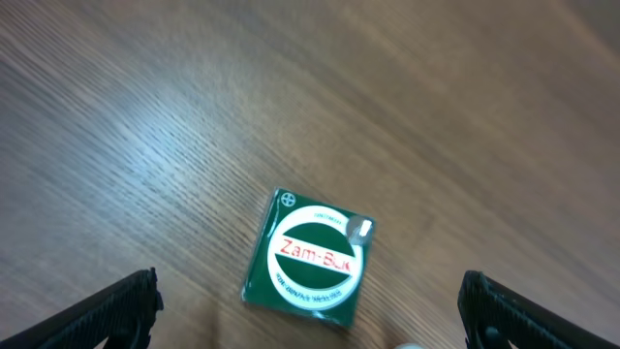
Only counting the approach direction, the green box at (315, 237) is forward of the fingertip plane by 0.068 m.
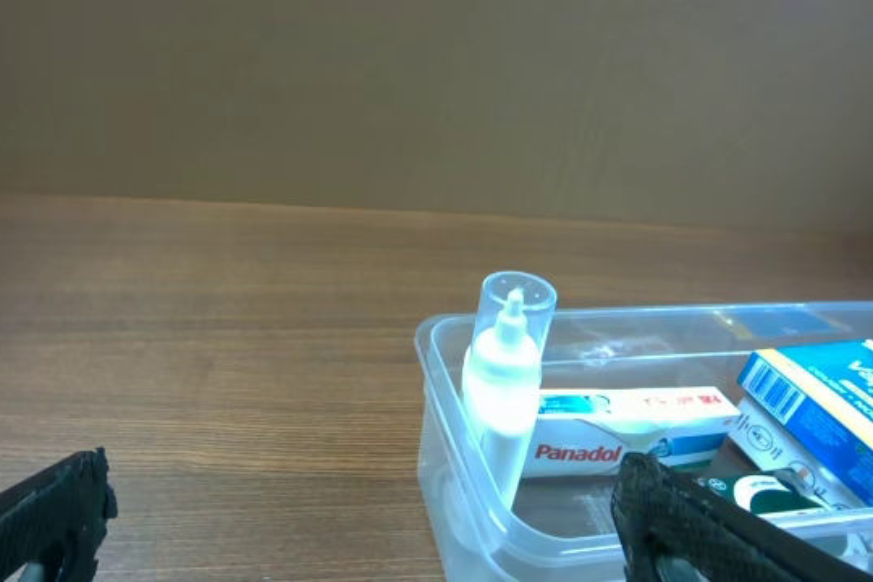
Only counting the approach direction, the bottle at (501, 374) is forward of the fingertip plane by 0.108 m.
